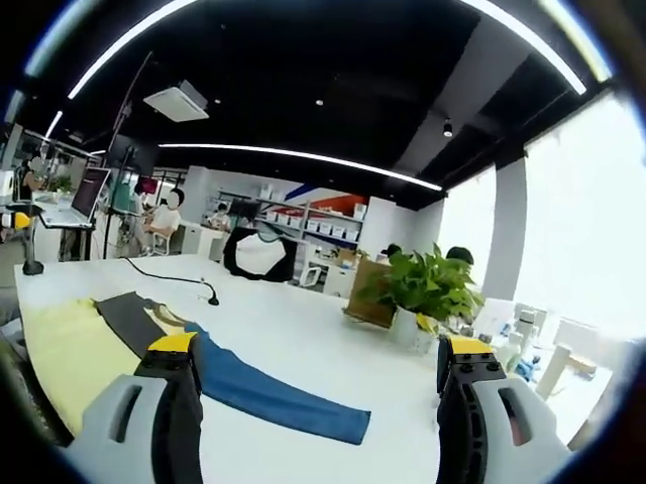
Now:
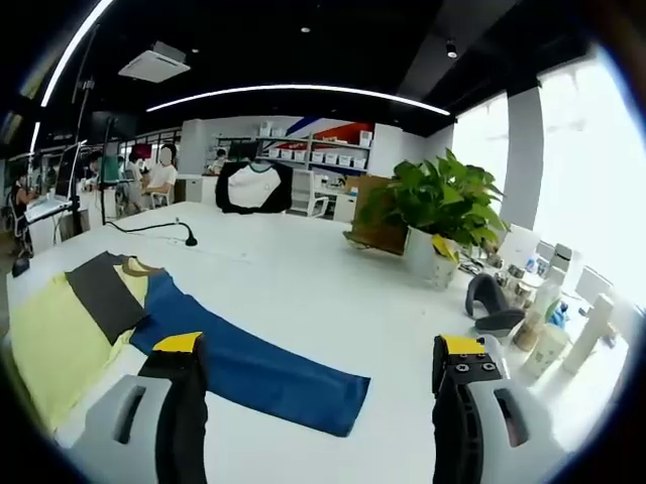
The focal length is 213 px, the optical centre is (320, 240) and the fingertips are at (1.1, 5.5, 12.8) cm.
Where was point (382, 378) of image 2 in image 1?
[380, 414]
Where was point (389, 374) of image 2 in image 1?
[383, 411]
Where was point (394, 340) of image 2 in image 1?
[385, 390]
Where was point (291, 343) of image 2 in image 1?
[305, 385]
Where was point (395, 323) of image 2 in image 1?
[385, 379]
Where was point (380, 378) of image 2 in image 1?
[378, 414]
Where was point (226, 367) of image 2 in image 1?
[254, 397]
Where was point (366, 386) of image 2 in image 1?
[368, 417]
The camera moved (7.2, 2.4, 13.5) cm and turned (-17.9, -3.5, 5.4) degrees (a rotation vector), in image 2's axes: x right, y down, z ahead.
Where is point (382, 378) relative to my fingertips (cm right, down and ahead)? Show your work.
Same point in image 1: (380, 414)
Lens distortion: too large to triangulate
Depth ≈ 22.3 cm
Right of the camera ≈ 7.8 cm
Down from the camera ≈ 17.7 cm
Offset = (right, down, depth) - fingertips = (7.8, 17.7, 22.3) - (1.1, 5.5, 12.8) = (6.7, 12.2, 9.5) cm
If I closed now, would that point be between the fingertips? no
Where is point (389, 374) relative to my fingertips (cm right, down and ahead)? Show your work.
Same point in image 1: (383, 411)
Lens distortion: too large to triangulate
Depth ≈ 23.0 cm
Right of the camera ≈ 9.0 cm
Down from the camera ≈ 17.7 cm
Offset = (right, down, depth) - fingertips = (9.0, 17.7, 23.0) - (1.1, 5.5, 12.8) = (7.9, 12.2, 10.2) cm
If I closed now, would that point be between the fingertips? no
